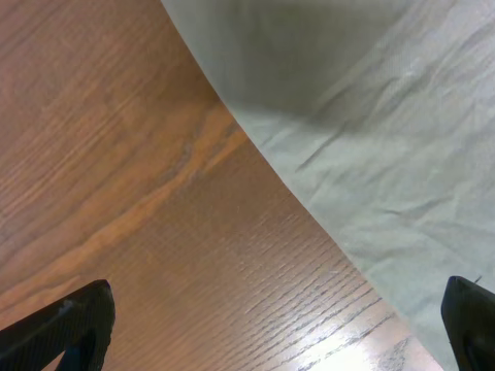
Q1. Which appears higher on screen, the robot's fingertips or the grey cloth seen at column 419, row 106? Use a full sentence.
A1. The grey cloth seen at column 419, row 106 is higher in the picture.

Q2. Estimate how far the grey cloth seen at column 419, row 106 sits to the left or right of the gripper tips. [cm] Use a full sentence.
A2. The lateral shift required before the jaws line up with the grey cloth seen at column 419, row 106 is 8.9 centimetres to the right.

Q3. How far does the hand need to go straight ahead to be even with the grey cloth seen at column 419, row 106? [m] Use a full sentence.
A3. The remaining forward travel before the fingers are even with the grey cloth seen at column 419, row 106 is 0.140 metres.

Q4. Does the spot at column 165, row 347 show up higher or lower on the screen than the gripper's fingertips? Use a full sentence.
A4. In the picture, the spot at column 165, row 347 appears lower than the gripper's fingertips.

